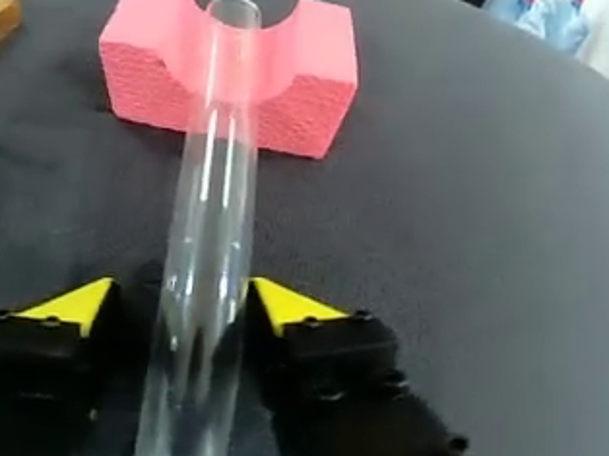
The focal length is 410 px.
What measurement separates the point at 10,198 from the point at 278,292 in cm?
9.1

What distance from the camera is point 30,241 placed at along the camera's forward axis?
0.347 ft

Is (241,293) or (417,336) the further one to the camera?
(417,336)

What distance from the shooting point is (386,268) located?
0.137 meters

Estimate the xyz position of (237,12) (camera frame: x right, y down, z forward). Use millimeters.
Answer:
(-21, -76, 130)

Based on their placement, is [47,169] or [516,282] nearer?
[47,169]

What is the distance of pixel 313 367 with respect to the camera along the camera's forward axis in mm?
77

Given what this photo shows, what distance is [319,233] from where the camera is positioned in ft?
0.447

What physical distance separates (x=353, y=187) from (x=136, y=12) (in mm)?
97

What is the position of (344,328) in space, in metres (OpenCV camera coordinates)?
(0.009, 0.022, 0.087)

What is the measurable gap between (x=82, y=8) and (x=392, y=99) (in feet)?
0.515

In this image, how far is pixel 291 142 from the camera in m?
0.140

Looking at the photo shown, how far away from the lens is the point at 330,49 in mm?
120

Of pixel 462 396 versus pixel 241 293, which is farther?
pixel 462 396

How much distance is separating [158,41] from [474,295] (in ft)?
0.455

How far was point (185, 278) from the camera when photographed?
0.323 ft

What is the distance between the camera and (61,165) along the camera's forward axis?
120mm
